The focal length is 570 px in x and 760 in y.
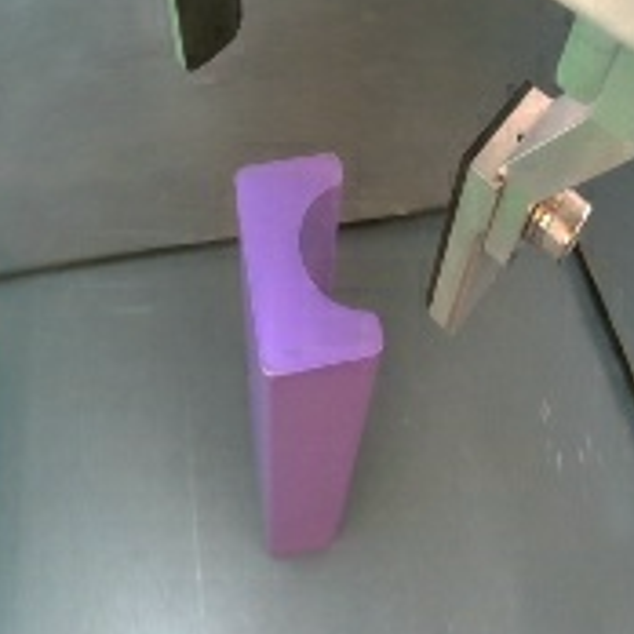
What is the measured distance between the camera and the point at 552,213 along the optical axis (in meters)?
0.106

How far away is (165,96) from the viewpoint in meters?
0.323

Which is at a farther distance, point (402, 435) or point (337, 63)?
point (337, 63)

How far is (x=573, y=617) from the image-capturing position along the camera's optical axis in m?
0.285

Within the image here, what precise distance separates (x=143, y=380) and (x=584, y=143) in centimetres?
27.0

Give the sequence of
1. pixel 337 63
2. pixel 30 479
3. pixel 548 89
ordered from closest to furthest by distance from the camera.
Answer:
pixel 30 479 < pixel 337 63 < pixel 548 89

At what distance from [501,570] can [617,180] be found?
0.194 meters

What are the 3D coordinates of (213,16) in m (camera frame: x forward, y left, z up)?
(0.145, 0.027, 0.060)

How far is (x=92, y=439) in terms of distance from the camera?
302mm

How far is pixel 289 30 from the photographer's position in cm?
32.7

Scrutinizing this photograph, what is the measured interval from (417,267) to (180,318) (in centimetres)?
14.7

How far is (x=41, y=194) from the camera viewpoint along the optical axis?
0.324 meters

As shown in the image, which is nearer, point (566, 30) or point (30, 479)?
point (30, 479)

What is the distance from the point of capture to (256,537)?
28.9 cm

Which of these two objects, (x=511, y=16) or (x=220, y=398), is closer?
(x=220, y=398)

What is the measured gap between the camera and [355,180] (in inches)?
13.97

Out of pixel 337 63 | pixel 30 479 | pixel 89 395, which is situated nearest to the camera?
pixel 30 479

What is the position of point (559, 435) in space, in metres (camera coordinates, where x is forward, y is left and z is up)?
(0.322, -0.133, -0.048)

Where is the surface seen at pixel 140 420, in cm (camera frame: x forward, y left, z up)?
(30.8, 9.6, -4.2)

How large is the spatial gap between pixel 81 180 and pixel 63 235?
0.027 m

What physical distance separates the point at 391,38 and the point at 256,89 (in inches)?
3.35

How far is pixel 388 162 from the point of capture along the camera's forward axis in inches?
14.01

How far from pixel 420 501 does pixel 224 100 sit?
20.1 cm
